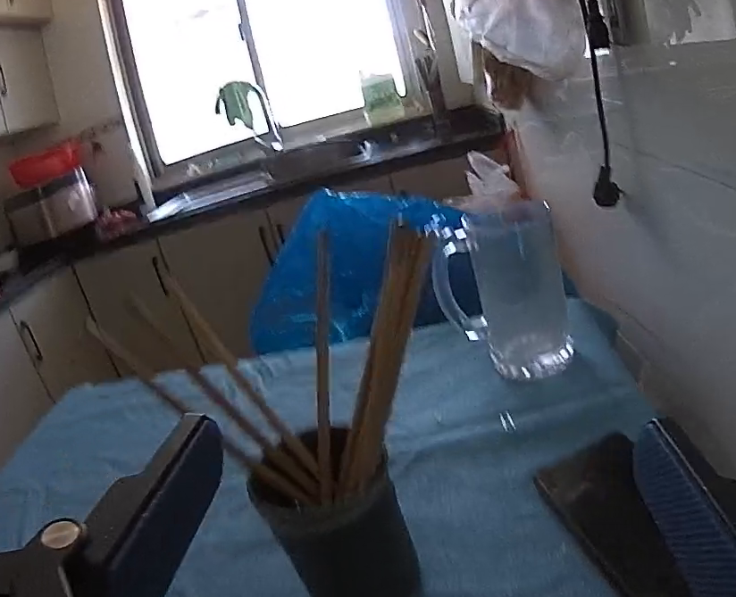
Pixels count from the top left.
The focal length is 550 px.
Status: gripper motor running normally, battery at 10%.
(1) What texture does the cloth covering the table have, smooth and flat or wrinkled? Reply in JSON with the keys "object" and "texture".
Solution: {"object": "tablecloth", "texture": "wrinkled"}
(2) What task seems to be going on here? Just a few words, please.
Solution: Handling chopsticks in a holder
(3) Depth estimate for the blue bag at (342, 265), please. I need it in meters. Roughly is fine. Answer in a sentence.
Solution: From the look of it, the blue bag at (342, 265) is 0.89m from the camera.
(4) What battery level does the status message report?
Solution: The status message reports a battery level of 10%.
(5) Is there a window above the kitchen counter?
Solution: Yes, there is a bright window above the counter.
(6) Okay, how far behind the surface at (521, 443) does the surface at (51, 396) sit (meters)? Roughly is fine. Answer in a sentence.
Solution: The surface at (51, 396) sits deeper in the scene than the surface at (521, 443), by 1.01m.
